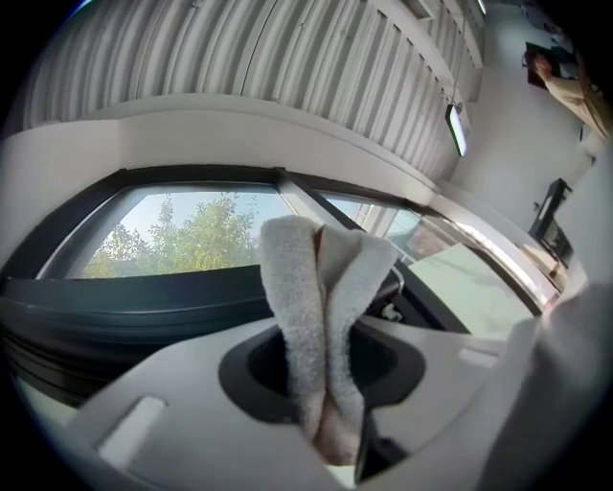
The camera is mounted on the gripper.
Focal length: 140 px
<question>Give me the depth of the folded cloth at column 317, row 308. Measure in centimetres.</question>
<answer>8.2 centimeters</answer>
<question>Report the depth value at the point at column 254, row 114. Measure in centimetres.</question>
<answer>63.0 centimeters</answer>
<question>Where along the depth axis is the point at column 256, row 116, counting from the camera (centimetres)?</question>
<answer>64.3 centimeters</answer>
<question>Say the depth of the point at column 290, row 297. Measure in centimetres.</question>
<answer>7.9 centimeters</answer>
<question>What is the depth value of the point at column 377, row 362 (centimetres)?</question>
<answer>6.0 centimeters</answer>
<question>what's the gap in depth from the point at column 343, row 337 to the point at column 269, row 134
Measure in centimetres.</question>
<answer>65.7 centimeters</answer>
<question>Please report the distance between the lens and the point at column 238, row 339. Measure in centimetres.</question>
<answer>6.4 centimeters</answer>
